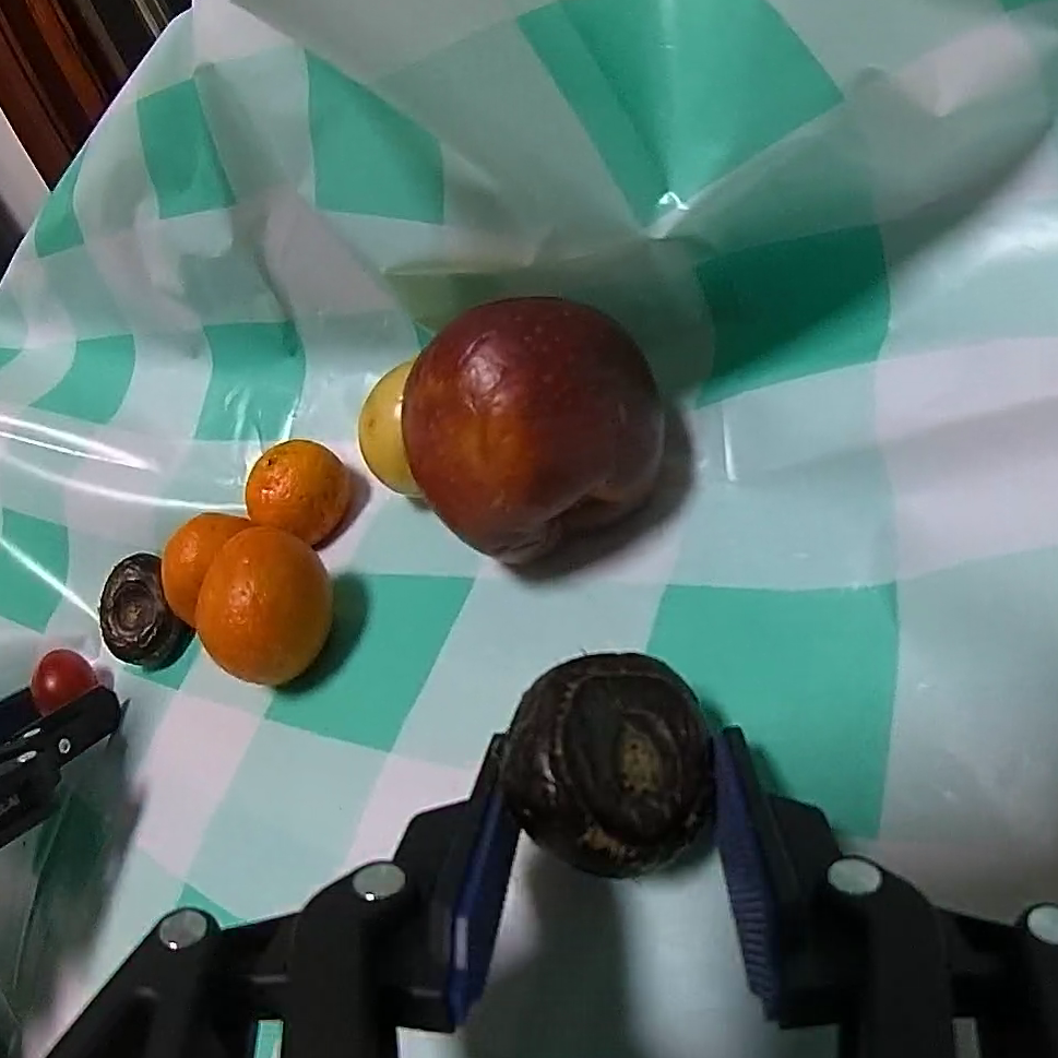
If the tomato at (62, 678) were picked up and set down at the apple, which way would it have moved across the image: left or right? right
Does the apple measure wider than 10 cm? nope
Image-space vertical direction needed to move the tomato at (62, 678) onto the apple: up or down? up
